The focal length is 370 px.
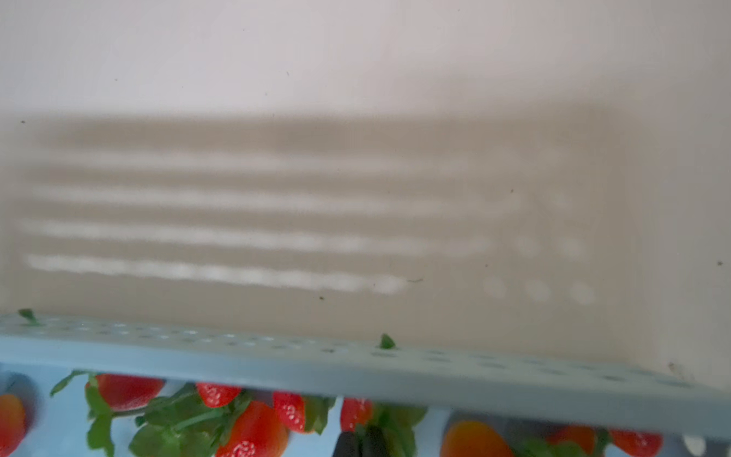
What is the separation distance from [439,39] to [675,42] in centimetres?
9.0

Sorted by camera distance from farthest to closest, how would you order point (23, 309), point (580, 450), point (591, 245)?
point (23, 309), point (591, 245), point (580, 450)

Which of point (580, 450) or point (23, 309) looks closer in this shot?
point (580, 450)

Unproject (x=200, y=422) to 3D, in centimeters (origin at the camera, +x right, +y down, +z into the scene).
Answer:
(-6.0, 6.5, 12.7)

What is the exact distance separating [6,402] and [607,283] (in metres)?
0.247

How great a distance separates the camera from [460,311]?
143 mm

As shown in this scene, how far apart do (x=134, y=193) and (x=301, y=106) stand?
86 mm

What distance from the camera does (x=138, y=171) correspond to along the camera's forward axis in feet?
0.543

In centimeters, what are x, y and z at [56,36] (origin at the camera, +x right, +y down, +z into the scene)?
(-15.7, -9.0, 18.2)

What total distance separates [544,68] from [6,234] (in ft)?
0.832

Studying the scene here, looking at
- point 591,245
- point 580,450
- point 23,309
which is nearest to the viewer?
point 580,450

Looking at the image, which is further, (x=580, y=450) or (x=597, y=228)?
(x=597, y=228)

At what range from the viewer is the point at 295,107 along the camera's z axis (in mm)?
162

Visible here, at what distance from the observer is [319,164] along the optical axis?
15.7 centimetres

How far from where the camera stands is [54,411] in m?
0.151

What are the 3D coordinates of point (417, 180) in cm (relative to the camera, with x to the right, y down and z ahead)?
(2.1, -1.8, 15.2)

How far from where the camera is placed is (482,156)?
15.1 cm

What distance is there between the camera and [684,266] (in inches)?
5.41

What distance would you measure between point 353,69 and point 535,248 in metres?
0.102

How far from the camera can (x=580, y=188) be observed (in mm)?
146

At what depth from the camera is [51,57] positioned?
18.0 cm

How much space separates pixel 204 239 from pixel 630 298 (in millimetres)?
169
